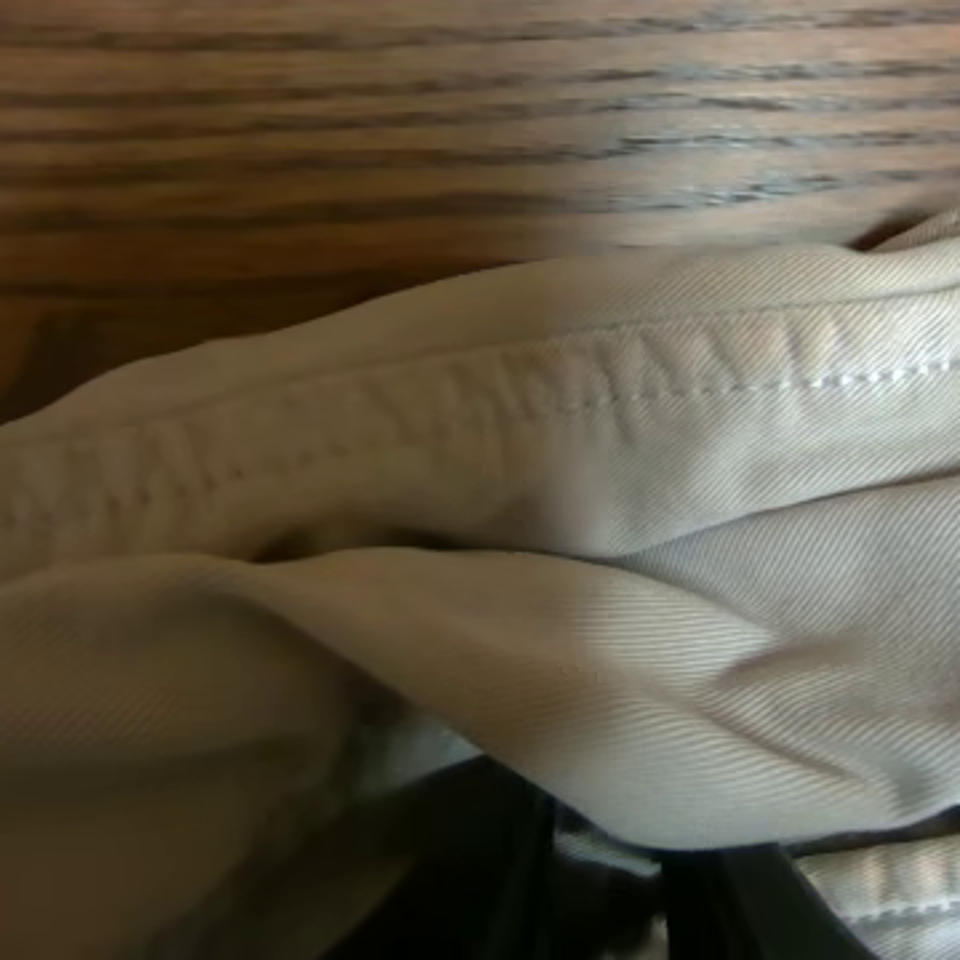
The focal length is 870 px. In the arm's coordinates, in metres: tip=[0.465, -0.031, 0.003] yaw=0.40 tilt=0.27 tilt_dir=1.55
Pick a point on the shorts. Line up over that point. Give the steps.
Shorts: pixel (822, 534)
Spot straight below the gripper: (601, 789)
Error right in the image ≈ 0.020 m
Error up in the image ≈ 0.030 m
Image right, in the arm's axes = (cos(yaw), sin(yaw)) = (cos(0.40), sin(0.40)) = (0.921, 0.389)
Image up, in the arm's axes = (-sin(yaw), cos(yaw)) = (-0.389, 0.921)
Move = error right * image right + error up * image up = 0.020 * (0.921, 0.389) + 0.030 * (-0.389, 0.921) = (0.007, 0.035) m
Target = tip + move = (0.465, -0.031) + (0.007, 0.035) = (0.472, 0.004) m
Distance to move = sqrt(0.007^2 + 0.035^2) = 0.036 m
Lined up to begin with (within 0.02 m)? 0.036 >= 0.02, so no
